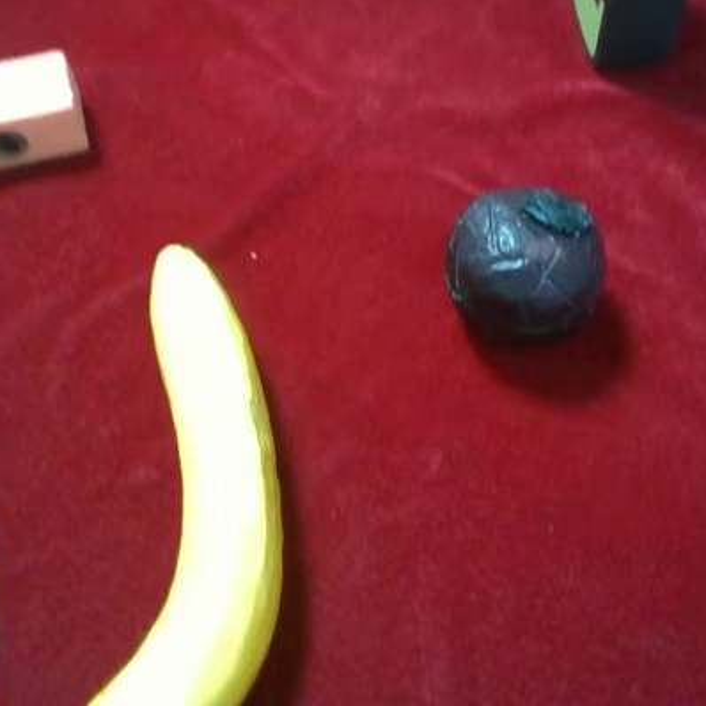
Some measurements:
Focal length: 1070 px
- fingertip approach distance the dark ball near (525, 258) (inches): 10
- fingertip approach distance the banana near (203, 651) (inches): 6
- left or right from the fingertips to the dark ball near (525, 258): right
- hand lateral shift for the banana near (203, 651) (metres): 0.05 to the left
